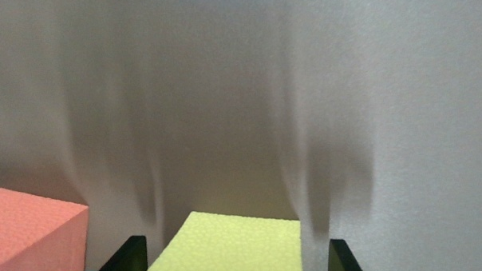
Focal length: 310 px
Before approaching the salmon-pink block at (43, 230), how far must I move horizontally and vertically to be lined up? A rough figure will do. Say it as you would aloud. left nine centimetres, up two centimetres
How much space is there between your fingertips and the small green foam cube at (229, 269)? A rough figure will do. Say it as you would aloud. five centimetres
